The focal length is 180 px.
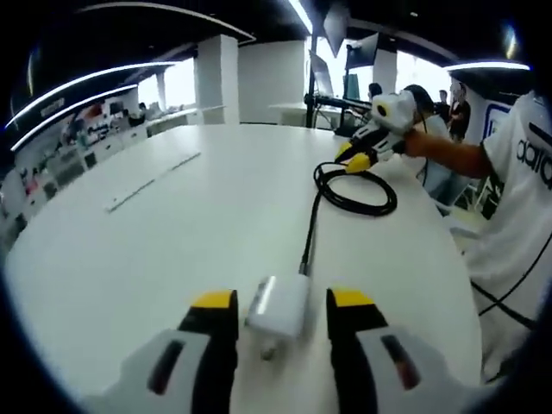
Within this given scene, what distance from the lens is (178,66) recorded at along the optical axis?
350.2 cm

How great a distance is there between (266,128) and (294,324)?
0.75m

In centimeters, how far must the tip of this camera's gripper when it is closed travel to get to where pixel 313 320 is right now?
5.2

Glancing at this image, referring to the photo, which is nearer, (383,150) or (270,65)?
(383,150)

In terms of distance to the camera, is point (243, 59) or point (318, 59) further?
point (243, 59)

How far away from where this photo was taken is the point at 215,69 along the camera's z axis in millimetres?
3146

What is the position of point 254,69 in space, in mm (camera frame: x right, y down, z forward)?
(-698, -3880, 4054)

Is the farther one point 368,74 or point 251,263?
point 368,74

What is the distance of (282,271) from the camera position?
0.17 metres

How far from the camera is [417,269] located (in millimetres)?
157

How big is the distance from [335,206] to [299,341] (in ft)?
0.63

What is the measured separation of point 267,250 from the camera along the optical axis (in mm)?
189

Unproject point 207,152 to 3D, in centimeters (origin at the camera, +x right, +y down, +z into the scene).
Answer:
(-20.0, -15.0, 46.2)

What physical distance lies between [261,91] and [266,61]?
0.95m

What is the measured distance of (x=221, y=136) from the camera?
61.0 cm

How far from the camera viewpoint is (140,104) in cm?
310.3

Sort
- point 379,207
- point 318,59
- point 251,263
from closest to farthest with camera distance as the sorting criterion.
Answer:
1. point 251,263
2. point 379,207
3. point 318,59

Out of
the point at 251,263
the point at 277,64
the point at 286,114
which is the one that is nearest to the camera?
the point at 251,263

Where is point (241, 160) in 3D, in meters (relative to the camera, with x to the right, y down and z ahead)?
(-0.087, -0.103, 0.399)

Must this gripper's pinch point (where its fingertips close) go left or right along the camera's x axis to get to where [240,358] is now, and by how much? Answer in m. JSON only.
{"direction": "left", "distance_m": 0.026}

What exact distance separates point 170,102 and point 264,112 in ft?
9.87

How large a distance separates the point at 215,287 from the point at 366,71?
17.087 feet

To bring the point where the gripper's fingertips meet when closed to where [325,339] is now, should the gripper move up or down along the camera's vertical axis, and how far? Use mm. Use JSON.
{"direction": "down", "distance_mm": 53}

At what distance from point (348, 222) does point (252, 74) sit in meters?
5.52

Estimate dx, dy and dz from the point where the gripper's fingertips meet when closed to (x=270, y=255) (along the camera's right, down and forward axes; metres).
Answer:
(-0.007, 0.001, 0.059)

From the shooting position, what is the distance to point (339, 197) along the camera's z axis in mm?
259

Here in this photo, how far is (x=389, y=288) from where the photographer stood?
0.14m
